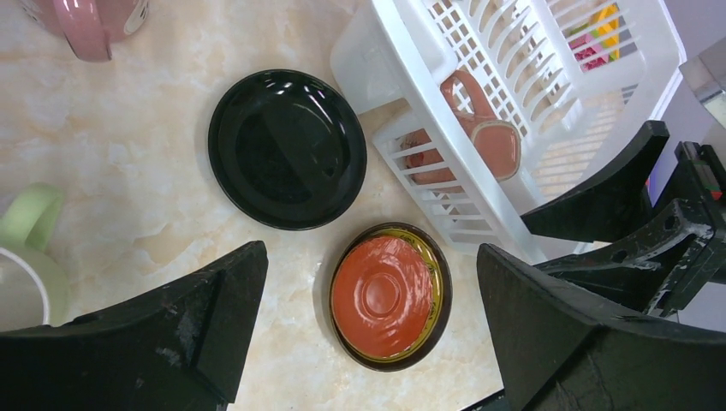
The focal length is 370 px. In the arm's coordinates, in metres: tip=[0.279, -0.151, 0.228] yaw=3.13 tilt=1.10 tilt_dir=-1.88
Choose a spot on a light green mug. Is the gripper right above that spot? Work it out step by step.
Light green mug: at (26, 257)
Spot straight below the gripper: (252, 259)
Gap right in the image ≈ -0.141 m
Gap up in the image ≈ -0.001 m
Image right, in the arm's axes = (cos(yaw), sin(yaw)) = (cos(3.13), sin(3.13)) = (-1.000, 0.012)
Image up, in the arm's axes = (-sin(yaw), cos(yaw)) = (-0.012, -1.000)
Move = gap right × image right + gap up × image up = -0.141 × (-1.000, 0.012) + (-0.001) × (-0.012, -1.000) = (0.141, -0.001) m
Goal = tip + move = (0.279, -0.151) + (0.141, -0.001) = (0.420, -0.152) m
Distance to move = √(0.141² + (-0.001)²) = 0.141 m
Lined up (within 0.02 m)? 0.141 ≥ 0.02, so no
